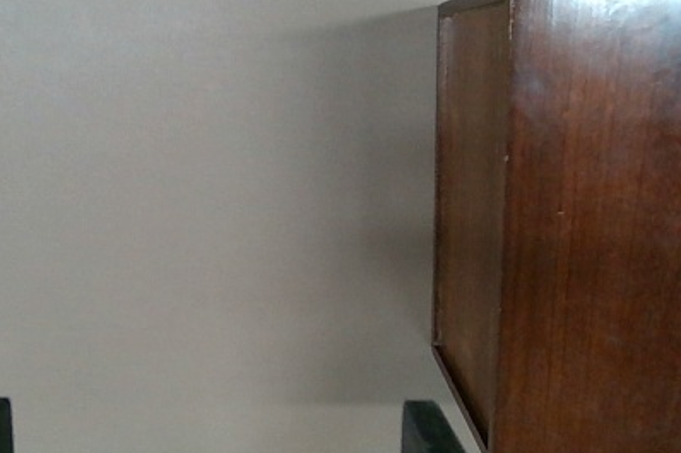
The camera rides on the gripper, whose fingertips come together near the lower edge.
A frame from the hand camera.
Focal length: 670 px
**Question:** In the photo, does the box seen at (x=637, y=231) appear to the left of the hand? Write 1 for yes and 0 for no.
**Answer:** 0

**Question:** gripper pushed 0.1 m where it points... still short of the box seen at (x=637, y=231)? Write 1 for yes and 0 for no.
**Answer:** 1

